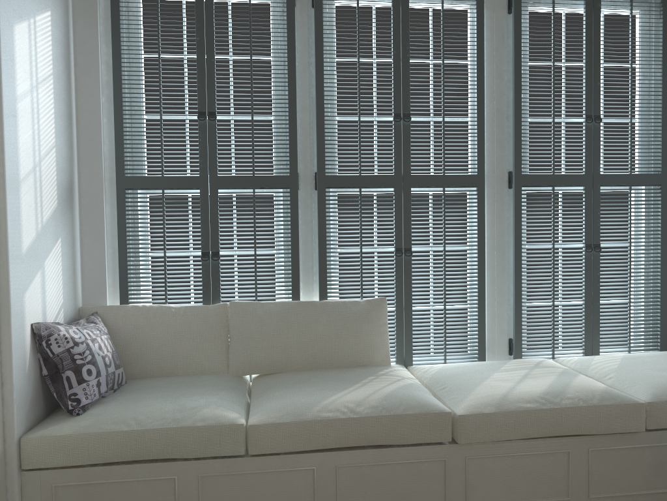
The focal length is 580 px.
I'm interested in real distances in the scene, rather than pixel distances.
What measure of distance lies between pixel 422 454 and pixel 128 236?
1654 millimetres

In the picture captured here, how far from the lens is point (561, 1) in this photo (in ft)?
9.98

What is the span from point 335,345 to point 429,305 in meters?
0.55

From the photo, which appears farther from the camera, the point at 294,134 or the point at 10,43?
the point at 294,134

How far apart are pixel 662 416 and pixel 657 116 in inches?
65.8

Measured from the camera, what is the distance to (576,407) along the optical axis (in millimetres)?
2241

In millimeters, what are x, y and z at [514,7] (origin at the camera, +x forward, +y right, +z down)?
(2939, 920, -1235)

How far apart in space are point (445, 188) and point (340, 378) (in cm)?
115

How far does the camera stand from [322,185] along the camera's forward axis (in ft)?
9.37

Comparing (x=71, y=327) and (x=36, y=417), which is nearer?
(x=36, y=417)

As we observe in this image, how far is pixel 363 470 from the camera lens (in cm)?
217

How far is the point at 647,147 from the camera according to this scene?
3134 millimetres

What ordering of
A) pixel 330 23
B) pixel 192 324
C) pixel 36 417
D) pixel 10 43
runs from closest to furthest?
pixel 10 43 → pixel 36 417 → pixel 192 324 → pixel 330 23

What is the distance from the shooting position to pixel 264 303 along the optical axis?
2.79 meters

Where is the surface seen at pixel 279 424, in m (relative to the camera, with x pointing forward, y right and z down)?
(2.12, -0.20, 0.64)

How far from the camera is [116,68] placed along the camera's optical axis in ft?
8.90

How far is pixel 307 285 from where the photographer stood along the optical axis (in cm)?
292

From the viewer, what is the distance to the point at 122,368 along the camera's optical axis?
99.0 inches

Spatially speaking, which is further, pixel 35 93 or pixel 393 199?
pixel 393 199

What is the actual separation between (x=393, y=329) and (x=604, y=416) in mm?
1047

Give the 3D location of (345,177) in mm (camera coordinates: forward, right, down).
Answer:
(2868, 60, -361)

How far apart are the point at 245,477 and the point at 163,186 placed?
139cm

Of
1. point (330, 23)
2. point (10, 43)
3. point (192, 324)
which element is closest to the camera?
point (10, 43)
